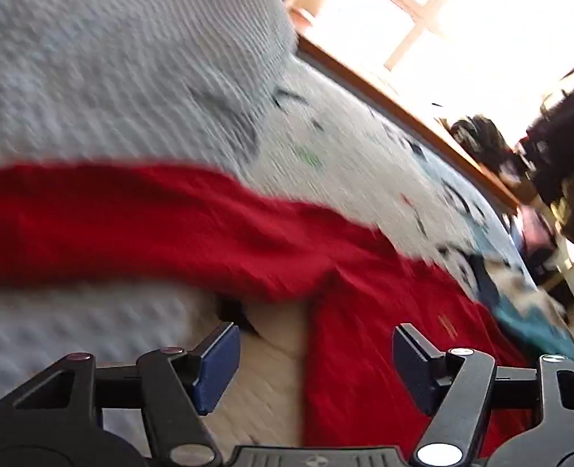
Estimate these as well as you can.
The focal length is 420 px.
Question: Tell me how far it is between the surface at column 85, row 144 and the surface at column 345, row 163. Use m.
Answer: ~0.591 m

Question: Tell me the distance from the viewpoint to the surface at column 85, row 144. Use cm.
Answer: ~31.6 cm

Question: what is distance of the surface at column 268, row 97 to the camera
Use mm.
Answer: ~663 mm

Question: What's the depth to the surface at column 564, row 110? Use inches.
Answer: ~55.0 in

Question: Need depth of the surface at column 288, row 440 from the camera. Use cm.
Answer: ~33.0 cm

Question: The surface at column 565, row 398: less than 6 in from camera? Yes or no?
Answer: Yes

